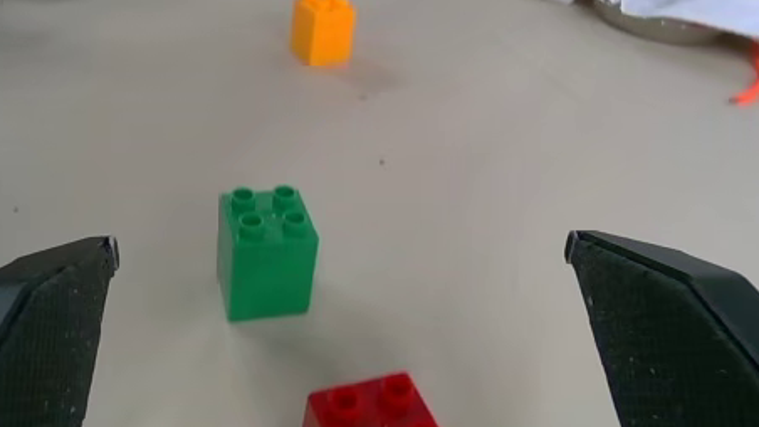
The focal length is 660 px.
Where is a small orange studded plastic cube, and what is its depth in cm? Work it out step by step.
Position in the image: (323, 17)
Opposite edges: (292, 25), (354, 30)
Apparent size = √((354 - 292)² + (30 - 25)²) = 62 px
Real size ≈ 4.2 cm
Depth = focal length · real size / apparent size = 660 · 4.2 / 62 = 44.7 cm
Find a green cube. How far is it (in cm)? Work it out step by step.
Position in the image: (267, 237)
Opposite edges: (263, 192), (272, 316)
Apparent size = √((272 - 263)² + (316 - 192)²) = 124 px
Real size ≈ 4.7 cm
Depth = focal length · real size / apparent size = 660 · 4.7 / 124 = 25.0 cm
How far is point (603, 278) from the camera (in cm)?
9.4
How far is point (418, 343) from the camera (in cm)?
24.6
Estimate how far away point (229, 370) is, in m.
0.227
